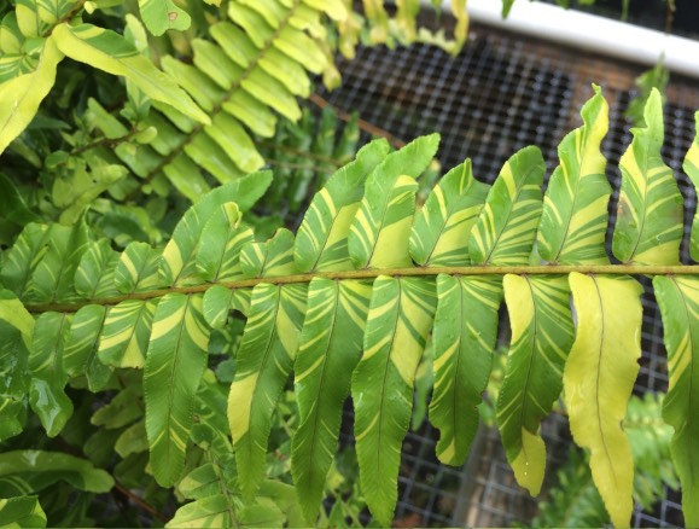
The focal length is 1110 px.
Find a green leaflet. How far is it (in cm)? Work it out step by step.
Pixel: (325, 379)
Edge pixels: (306, 517), (339, 283)
Size in the image = √((339 - 306)² + (517 - 283)²) = 236 px
True size ≈ 6.0 cm
Depth = focal length × true size / size in the image = 1110 × 6.0 / 236 = 28.2 cm
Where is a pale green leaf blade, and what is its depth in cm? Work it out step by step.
Pixel: (388, 384)
Edge pixels: (373, 515), (402, 278)
Size in the image = √((402 - 373)² + (515 - 278)²) = 239 px
True size ≈ 6.0 cm
Depth = focal length × true size / size in the image = 1110 × 6.0 / 239 = 27.9 cm
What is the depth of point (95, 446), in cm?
36.9
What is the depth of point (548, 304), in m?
0.273
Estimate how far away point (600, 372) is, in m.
0.264
